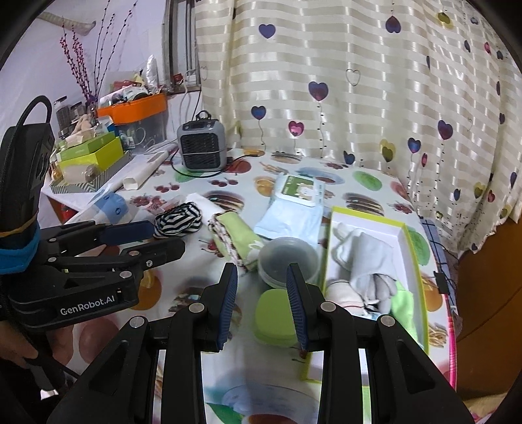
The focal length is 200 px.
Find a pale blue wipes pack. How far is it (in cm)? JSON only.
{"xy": [287, 217], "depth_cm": 28.7}
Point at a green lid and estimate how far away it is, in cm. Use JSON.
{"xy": [272, 320], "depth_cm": 16.5}
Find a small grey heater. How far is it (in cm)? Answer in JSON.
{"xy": [202, 142], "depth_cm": 43.3}
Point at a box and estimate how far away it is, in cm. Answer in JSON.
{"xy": [111, 152], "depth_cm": 52.1}
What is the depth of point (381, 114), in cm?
46.9
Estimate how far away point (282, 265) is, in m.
0.214
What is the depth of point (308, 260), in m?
0.220
